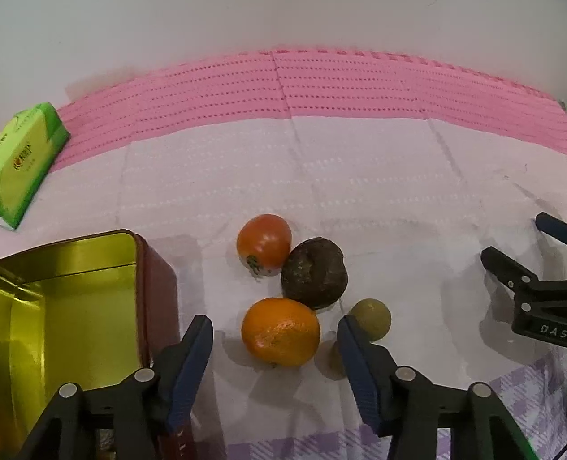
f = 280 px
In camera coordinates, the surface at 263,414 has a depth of 5 inches.
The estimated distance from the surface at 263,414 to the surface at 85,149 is 12 inches.
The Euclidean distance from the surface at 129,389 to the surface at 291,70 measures 13 inches.
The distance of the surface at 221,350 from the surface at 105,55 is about 15 inches.
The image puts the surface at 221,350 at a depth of 6 inches.
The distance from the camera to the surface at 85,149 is 9 inches.
